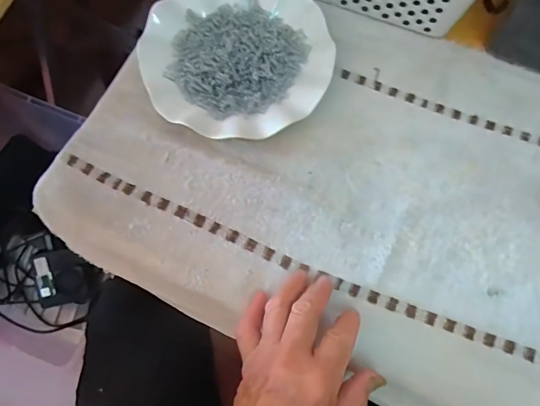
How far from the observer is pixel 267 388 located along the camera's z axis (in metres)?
0.283

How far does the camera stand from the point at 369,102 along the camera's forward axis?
1.428 feet

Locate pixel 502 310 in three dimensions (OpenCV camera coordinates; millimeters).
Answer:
(201, 93, 377)

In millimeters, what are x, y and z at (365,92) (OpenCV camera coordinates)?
(96, -111, 438)

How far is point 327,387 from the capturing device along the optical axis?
0.913 feet

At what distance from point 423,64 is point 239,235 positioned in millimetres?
260

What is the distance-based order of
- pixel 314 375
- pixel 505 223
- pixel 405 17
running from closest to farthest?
pixel 314 375 < pixel 505 223 < pixel 405 17

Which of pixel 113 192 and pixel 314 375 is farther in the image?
pixel 113 192

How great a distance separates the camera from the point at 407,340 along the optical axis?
368 mm

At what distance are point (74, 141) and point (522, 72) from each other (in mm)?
459

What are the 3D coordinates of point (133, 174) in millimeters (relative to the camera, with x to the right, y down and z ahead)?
(-127, -27, 396)

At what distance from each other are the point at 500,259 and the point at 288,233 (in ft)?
0.624

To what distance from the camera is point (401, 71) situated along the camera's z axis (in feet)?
1.455

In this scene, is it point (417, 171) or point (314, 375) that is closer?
point (314, 375)

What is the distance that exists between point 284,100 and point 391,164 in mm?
120

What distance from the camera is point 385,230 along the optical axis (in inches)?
15.40

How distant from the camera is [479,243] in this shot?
393 mm

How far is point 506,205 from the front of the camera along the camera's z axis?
40.7 cm

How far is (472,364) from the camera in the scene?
0.359m

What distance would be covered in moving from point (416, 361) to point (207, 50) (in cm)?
33.7

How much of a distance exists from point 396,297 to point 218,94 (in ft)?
0.808

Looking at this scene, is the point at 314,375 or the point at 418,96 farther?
the point at 418,96

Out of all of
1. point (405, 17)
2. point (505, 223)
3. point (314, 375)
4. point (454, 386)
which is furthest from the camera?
point (405, 17)
